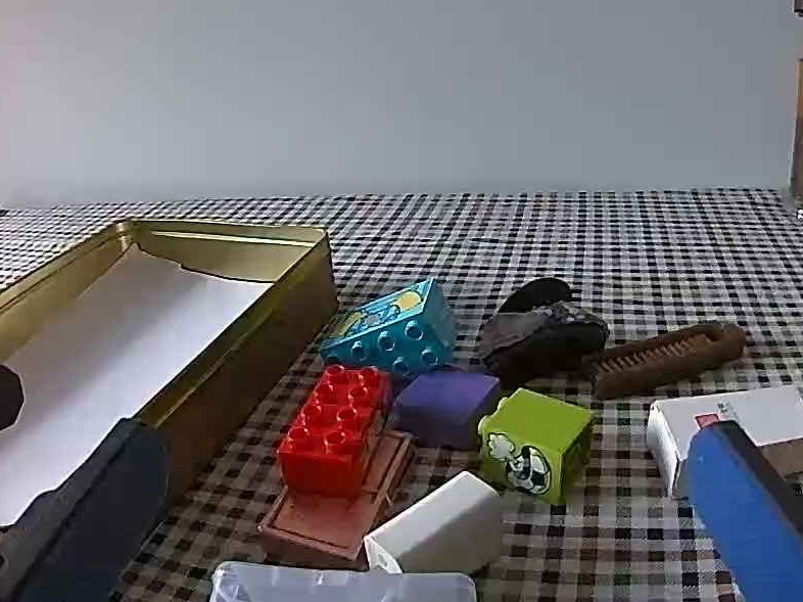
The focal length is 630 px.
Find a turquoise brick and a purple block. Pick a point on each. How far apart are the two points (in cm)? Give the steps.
Turquoise brick: at (391, 327), depth ≈ 30.2 cm
Purple block: at (445, 406), depth ≈ 27.9 cm
Difference in the image plane ≈ 4.2 cm
Depth difference = 30.2 - 27.9 = 2.3 cm
Total distance = √(difference in the image plane² + depth difference²) = √(4.2² + 2.3²) = 4.8 cm
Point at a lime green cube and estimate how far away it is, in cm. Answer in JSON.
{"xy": [537, 445], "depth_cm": 23.5}
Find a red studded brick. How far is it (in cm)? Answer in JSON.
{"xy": [335, 429], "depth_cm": 23.6}
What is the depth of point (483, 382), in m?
0.29
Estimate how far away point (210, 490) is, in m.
0.26
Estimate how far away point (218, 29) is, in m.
0.59
